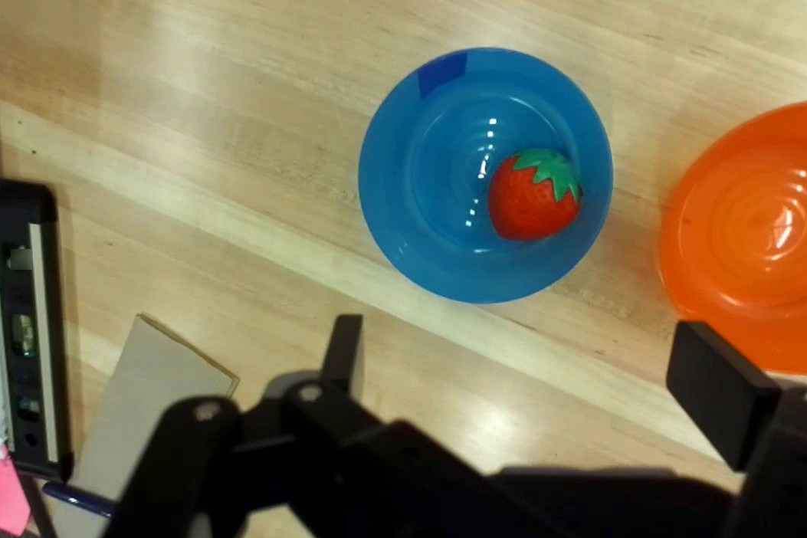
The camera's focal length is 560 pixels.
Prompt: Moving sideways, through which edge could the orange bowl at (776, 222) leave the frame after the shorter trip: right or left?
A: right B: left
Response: A

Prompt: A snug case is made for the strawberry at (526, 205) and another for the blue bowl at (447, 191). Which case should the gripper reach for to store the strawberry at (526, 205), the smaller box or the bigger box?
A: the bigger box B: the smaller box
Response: B

